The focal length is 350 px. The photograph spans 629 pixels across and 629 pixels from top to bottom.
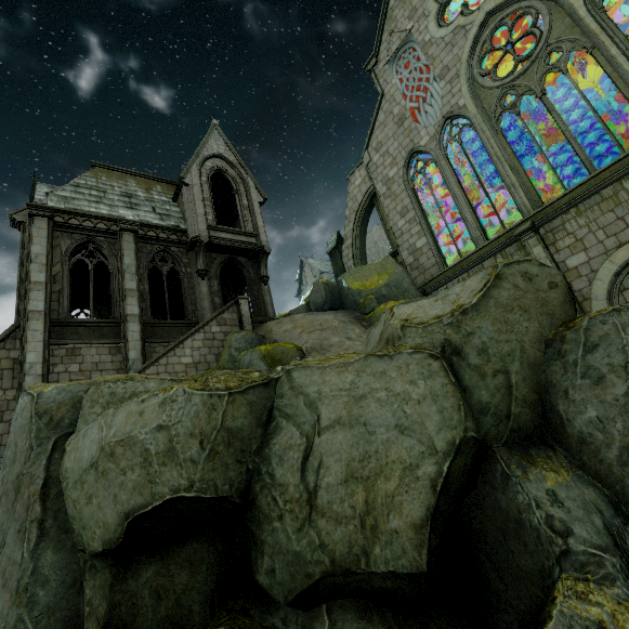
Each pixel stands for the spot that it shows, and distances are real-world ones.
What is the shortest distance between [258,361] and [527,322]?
31.0ft

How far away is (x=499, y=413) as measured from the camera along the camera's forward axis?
332 cm

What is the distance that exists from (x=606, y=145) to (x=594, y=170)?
107ft

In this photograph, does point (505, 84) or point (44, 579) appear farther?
point (505, 84)

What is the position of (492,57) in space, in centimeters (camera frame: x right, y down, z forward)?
(1227, -1766, 2395)

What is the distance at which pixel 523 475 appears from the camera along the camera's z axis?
9.77ft

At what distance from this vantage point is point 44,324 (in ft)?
44.6

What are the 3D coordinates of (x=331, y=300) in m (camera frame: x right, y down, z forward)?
(0.85, -0.65, 16.59)

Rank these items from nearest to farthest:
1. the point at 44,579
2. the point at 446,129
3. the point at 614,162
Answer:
the point at 44,579
the point at 614,162
the point at 446,129

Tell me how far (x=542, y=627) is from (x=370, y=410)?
1.88 meters

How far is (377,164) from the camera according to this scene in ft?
66.6

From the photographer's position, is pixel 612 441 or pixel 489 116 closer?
pixel 612 441

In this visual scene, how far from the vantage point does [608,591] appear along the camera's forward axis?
2.32 meters

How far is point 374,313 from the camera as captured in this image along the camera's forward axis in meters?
14.2

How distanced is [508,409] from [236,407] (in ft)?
8.52

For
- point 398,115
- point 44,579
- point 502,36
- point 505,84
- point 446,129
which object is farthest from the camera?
point 502,36

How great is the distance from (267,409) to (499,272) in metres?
2.83

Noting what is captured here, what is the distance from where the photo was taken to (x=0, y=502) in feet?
18.0

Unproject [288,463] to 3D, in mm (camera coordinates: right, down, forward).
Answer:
(-234, 1364, 3138)

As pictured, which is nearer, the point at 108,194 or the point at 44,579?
the point at 44,579

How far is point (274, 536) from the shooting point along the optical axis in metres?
2.96

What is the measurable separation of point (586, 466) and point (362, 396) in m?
1.99

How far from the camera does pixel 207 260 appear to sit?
1980 cm
